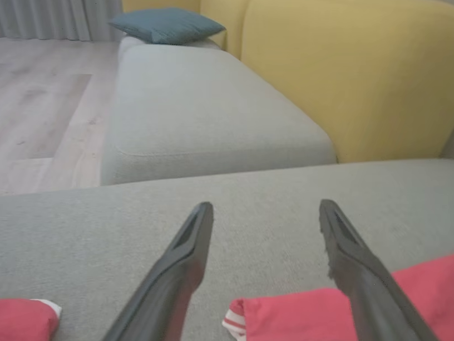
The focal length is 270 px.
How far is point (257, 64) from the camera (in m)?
1.292
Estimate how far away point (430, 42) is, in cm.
56.7
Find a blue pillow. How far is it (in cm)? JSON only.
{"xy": [165, 24], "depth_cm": 142.4}
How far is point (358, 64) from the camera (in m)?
0.678
